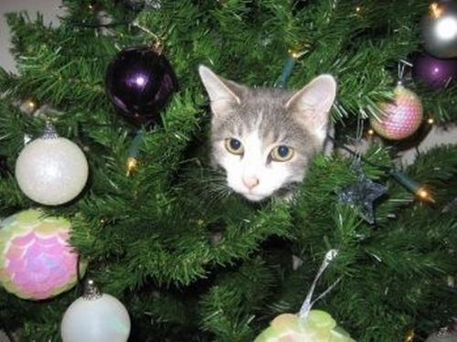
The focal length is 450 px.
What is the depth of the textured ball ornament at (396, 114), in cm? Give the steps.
Edge pixels: (416, 94), (379, 135)
Actual span ≈ 9.4 cm
Apparent span = √((416 - 379)² + (135 - 94)²) = 55 px
Distance from the camera = focal length × actual span / apparent span = 450 × 9.4 / 55 = 76.9 cm
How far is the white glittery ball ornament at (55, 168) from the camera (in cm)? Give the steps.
Edge pixels: (23, 146), (80, 193)
Actual span ≈ 9.8 cm
Apparent span = √((80 - 23)² + (193 - 146)²) = 74 px
Distance from the camera = focal length × actual span / apparent span = 450 × 9.8 / 74 = 59.6 cm
